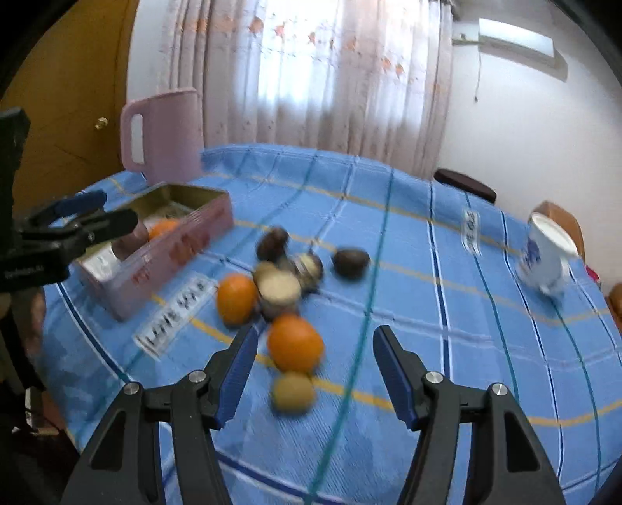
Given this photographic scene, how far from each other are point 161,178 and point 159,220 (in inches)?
7.31

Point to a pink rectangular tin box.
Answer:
[183,249]

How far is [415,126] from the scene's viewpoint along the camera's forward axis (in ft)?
5.462

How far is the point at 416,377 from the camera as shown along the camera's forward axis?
0.238 ft

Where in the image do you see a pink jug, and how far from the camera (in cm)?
[163, 132], 35.9 cm

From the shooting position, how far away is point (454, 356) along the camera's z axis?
168 millimetres

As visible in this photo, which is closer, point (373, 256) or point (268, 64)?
point (373, 256)

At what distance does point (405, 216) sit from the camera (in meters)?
0.373

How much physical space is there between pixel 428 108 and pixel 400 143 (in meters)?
0.482

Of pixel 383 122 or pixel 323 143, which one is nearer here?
pixel 323 143

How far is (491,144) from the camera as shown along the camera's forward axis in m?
1.607

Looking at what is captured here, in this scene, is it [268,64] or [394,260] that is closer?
[394,260]

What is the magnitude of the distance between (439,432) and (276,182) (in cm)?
45.2

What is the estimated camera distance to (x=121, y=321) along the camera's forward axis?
0.162 m

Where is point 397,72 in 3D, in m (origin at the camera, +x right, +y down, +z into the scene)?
(0.633, -1.462, 1.261)

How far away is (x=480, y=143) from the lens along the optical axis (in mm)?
1690

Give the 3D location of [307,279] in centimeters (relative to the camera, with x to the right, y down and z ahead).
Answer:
(-0.5, 1.0, 20.7)

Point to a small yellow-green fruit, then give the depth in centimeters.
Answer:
(292,391), 12.7 centimeters

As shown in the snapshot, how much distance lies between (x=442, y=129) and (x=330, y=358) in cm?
257.3

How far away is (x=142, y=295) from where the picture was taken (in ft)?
0.588
